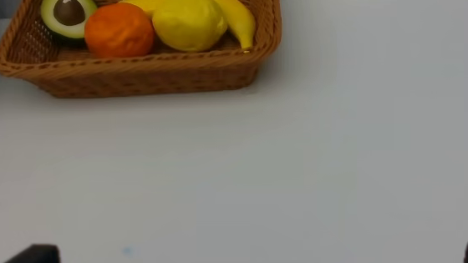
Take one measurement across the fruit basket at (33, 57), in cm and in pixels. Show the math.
Real size ≈ 29.6 cm
Edges: (1, 40), (280, 20)
Size in the image = sqrt((280 - 1)^2 + (40 - 20)^2) = 280 px
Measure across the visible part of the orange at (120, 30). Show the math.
Real size ≈ 7.2 cm
Edges: (85, 30), (154, 30)
Size in the image = 154 - 85 = 69 px
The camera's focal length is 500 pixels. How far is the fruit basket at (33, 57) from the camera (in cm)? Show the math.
Distance from the camera = focal length * real size / size in the image = 500 * 29.6 / 280 = 52.9 cm
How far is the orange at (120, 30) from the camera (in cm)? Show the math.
Distance from the camera = focal length * real size / size in the image = 500 * 7.2 / 69 = 52.2 cm
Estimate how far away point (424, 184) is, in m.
0.45
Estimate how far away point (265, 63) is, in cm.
58.3
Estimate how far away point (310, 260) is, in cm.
40.8
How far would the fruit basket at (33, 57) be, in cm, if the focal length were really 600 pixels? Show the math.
Distance from the camera = focal length * real size / size in the image = 600 * 29.6 / 280 = 63.4 cm
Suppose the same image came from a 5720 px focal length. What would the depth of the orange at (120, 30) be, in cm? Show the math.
Distance from the camera = focal length * real size / size in the image = 5720 * 7.2 / 69 = 596.9 cm
